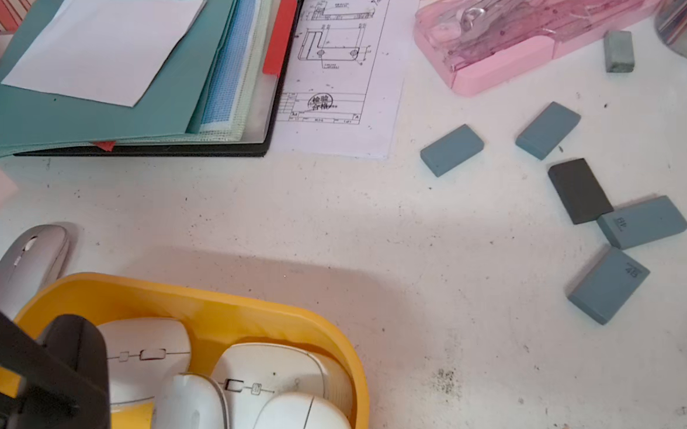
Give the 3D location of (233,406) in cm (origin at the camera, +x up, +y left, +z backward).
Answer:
(-11.5, 7.1, -24.0)

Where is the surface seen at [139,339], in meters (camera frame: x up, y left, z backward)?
(-0.085, 0.149, -0.273)

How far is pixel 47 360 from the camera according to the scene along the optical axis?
15.9 cm

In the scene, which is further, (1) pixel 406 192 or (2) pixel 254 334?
(1) pixel 406 192

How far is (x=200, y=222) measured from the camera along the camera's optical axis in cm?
35.3

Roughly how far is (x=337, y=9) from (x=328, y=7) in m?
0.012

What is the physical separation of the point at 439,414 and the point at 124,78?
41.5 centimetres

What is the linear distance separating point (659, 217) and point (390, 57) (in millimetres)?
267

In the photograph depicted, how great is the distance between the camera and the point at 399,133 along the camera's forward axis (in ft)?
1.218

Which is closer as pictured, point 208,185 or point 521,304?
point 521,304

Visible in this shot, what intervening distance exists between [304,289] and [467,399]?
0.137 meters

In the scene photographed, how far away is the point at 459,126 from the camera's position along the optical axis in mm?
366

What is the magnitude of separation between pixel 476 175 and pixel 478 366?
0.482 feet

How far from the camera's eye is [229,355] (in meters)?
0.263

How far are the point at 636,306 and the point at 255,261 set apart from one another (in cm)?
27.6

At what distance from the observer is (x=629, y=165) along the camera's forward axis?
0.324 m

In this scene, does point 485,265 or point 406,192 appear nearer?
point 485,265

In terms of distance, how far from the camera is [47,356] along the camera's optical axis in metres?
0.160

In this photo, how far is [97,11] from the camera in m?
0.477

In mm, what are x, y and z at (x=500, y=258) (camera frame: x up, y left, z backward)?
(-32, -117, -300)

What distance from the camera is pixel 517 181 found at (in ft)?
1.081

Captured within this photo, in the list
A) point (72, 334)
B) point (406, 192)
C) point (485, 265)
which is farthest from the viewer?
point (406, 192)

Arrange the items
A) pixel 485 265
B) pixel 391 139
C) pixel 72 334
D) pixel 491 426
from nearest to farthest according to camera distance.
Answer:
1. pixel 72 334
2. pixel 491 426
3. pixel 485 265
4. pixel 391 139
